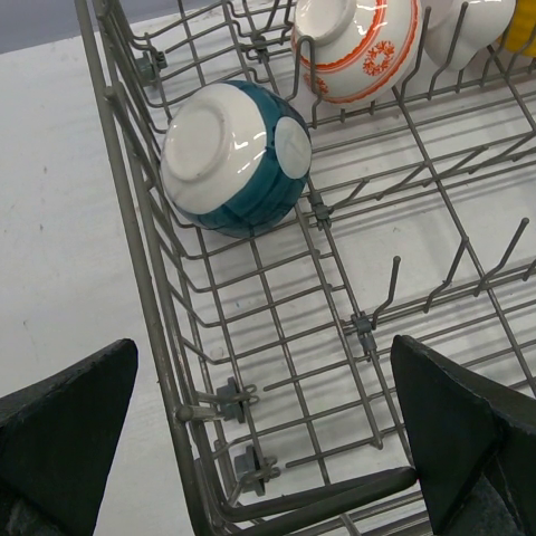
1. Forward gap along the gripper's axis between gripper tips and the dish rack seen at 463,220?
about 20.8 cm
2. Forward gap along the gripper's axis between gripper tips and the bowl seen at 235,164?
about 17.2 cm
3. Which way is the bowl seen at 235,164 from the gripper, left or right?
left
4. Is the dish rack left or right of the gripper, and by how much?
16.4 cm to the right
